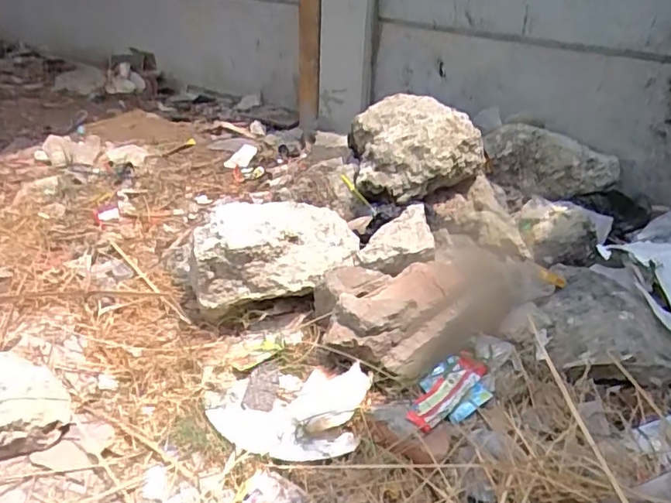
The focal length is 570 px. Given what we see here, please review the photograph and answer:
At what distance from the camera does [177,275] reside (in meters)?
1.30

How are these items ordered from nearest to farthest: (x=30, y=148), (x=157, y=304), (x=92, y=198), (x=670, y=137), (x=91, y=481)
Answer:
(x=91, y=481)
(x=157, y=304)
(x=670, y=137)
(x=92, y=198)
(x=30, y=148)

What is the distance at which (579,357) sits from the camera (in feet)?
3.40

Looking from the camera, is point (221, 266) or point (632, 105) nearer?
point (221, 266)

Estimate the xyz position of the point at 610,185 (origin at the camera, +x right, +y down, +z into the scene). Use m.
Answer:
(0.724, -0.175, 1.494)

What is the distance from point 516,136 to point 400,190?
0.43 metres

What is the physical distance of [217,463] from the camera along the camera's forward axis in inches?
36.23

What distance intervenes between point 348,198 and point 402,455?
73.1 centimetres

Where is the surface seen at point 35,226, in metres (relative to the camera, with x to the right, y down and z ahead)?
(-0.769, -0.065, 1.452)

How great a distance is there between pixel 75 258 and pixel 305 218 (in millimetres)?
558

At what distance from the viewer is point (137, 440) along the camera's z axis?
96.7 cm

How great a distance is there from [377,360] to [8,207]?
1093 mm

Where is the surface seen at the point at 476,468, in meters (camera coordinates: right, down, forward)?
(0.215, 0.330, 0.862)

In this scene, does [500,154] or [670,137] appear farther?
[500,154]

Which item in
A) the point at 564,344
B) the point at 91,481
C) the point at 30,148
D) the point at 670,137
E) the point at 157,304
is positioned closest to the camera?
the point at 91,481

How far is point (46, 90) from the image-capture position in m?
2.19

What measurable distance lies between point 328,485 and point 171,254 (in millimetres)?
700

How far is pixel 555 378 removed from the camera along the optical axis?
3.322 feet

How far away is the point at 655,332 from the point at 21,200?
5.072 ft

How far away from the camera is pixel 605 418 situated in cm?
95.4

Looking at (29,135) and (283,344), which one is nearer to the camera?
(283,344)

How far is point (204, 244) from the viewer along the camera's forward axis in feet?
3.60

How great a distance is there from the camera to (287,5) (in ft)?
6.18
